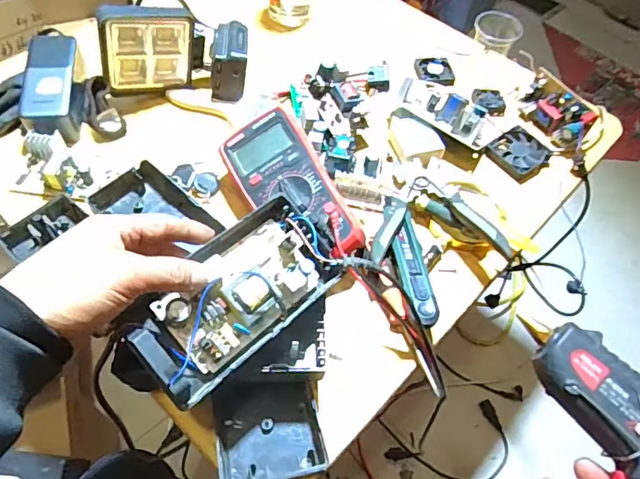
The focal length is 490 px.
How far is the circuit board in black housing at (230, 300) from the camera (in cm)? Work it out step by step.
Opposite edges: (144, 366), (309, 223)
Actual size: about 17.1 cm
Apparent size = sqrt((309 - 144)^2 + (366 - 223)^2) = 218 px
Distance from the camera = focal length * actual size / apparent size = 490 * 17.1 / 218 = 38.4 cm
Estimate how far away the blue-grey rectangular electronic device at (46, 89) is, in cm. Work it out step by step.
Opposite edges: (68, 36), (68, 145)
Actual size: about 13.0 cm
Apparent size = 145 - 36 = 109 px
Distance from the camera = focal length * actual size / apparent size = 490 * 13.0 / 109 = 58.4 cm
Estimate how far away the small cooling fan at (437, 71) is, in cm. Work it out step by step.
Opposite edges: (415, 70), (453, 72)
Actual size: about 5.5 cm
Apparent size = sqrt((453 - 415)^2 + (72 - 70)^2) = 38 px
Distance from the camera = focal length * actual size / apparent size = 490 * 5.5 / 38 = 70.9 cm
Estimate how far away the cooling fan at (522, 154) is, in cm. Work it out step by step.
Opposite edges: (496, 138), (538, 173)
Actual size: about 6.7 cm
Apparent size = sqrt((538 - 496)^2 + (173 - 138)^2) = 55 px
Distance from the camera = focal length * actual size / apparent size = 490 * 6.7 / 55 = 59.7 cm
